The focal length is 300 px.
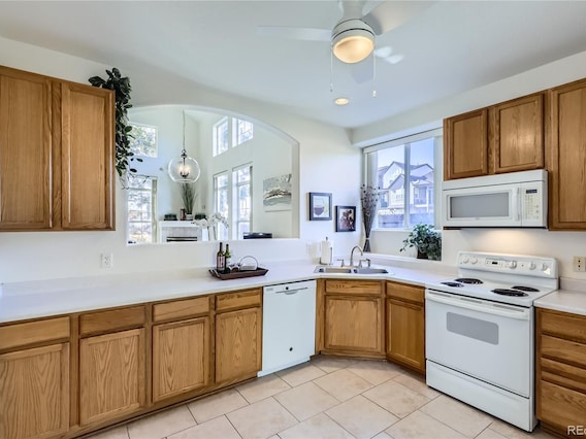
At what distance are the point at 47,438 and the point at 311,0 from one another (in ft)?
9.81

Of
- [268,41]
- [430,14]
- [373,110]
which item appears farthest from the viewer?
[373,110]

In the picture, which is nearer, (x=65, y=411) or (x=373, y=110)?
(x=65, y=411)

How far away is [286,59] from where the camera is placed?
7.74 feet

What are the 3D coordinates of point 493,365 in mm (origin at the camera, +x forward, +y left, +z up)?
(2109, -1427, -1037)

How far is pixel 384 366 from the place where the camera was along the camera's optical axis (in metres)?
2.90

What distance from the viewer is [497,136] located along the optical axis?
2412 mm

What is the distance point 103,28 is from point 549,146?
126 inches

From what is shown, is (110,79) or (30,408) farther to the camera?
(110,79)

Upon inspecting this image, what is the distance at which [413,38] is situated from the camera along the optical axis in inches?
79.7

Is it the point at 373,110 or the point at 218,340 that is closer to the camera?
the point at 218,340

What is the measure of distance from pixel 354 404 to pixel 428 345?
80 cm

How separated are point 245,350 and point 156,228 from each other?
6.75m

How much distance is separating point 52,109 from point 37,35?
555 millimetres

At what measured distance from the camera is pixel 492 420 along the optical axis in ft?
6.82

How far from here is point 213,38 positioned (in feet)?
6.96

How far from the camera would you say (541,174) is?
2128mm

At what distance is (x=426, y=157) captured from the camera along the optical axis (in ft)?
11.6

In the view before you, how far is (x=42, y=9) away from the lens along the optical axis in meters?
1.89

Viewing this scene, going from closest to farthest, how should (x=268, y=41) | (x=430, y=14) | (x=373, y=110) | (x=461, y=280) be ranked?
1. (x=430, y=14)
2. (x=268, y=41)
3. (x=461, y=280)
4. (x=373, y=110)

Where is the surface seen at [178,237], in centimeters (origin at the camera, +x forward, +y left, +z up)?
(776, 285, -45)

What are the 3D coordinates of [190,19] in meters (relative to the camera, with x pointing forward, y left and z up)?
(1.93, 0.64, 1.25)

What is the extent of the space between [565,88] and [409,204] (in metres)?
1.91
